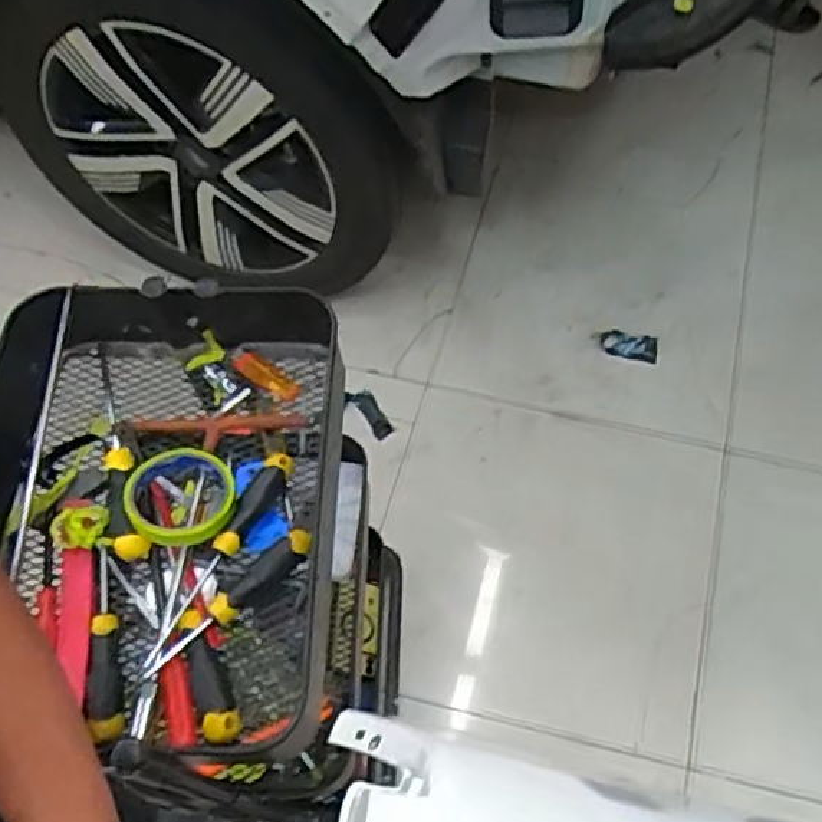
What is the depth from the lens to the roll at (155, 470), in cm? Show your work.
Edge pixels: (122, 497), (236, 497)
Real size parallel to the image plane ~ 10.3 cm
Size in the image = 236 - 122 = 114 px
Focal length ~ 810 px
Depth = focal length * real size / size in the image = 810 * 10.3 / 114 = 73.2 cm
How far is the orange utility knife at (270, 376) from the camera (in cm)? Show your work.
Edge pixels: (234, 355), (297, 398)
Real size parallel to the image plane ~ 7.7 cm
Size in the image = sqrt((297 - 234)**2 + (398 - 355)**2) = 76 px
Depth = focal length * real size / size in the image = 810 * 7.7 / 76 = 82.1 cm
